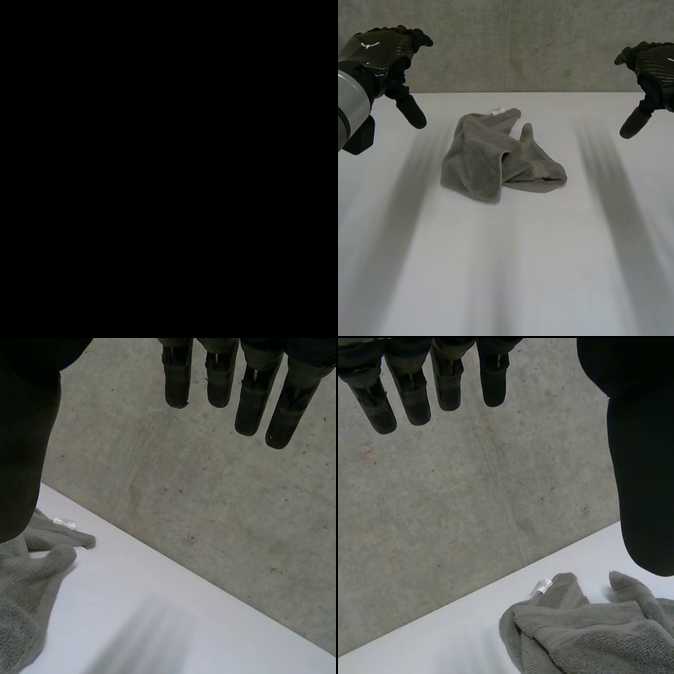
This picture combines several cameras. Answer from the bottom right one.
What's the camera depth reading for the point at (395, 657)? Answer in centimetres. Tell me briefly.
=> Approximately 54.2 centimetres.
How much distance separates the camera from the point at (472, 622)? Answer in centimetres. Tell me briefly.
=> That's 57.5 centimetres.
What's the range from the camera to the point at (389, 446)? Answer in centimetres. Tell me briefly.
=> Somewhere near 59.9 centimetres.
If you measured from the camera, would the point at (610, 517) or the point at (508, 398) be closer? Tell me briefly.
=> The point at (508, 398), it seems.
